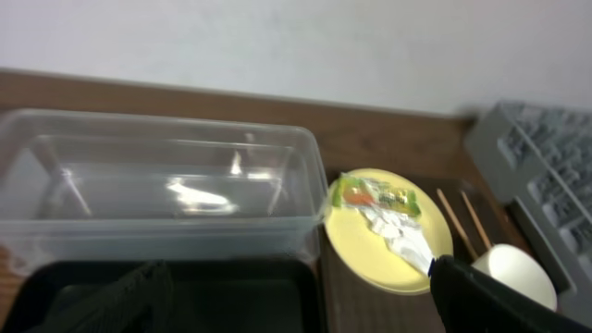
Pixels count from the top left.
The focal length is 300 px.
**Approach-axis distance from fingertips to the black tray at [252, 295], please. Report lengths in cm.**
16.5

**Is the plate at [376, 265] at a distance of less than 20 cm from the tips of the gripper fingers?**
no

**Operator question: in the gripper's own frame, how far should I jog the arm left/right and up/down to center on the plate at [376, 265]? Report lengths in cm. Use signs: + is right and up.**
10.2, -21.3

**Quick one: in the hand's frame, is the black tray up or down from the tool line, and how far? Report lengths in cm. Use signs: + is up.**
-20.3

